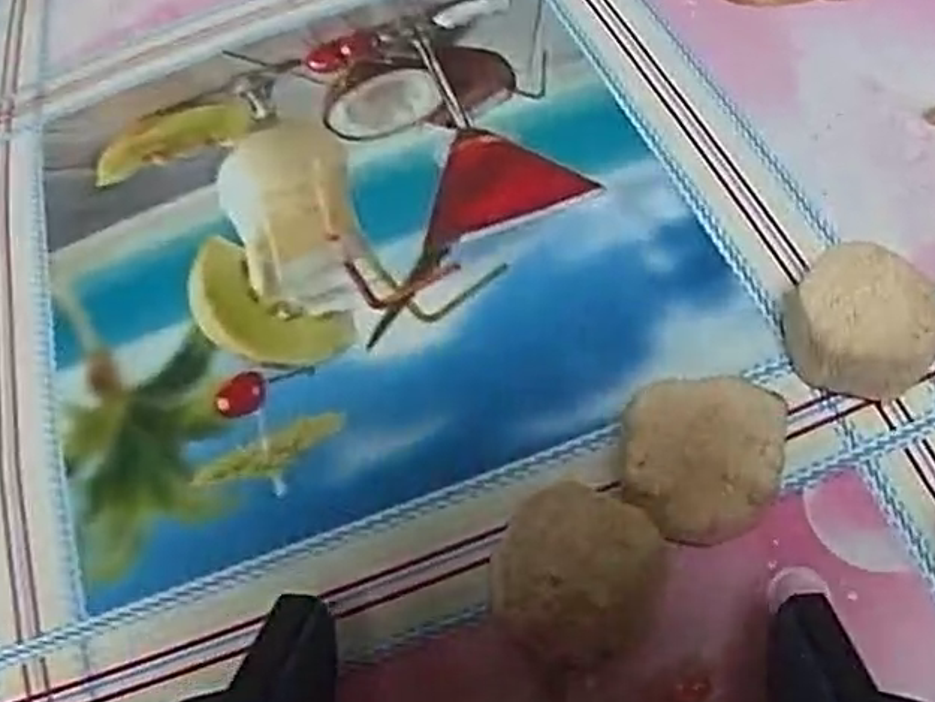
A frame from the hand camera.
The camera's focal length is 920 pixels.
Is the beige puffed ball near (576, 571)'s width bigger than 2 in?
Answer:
no
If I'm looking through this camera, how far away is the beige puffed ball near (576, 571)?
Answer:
The depth is 4.8 in.
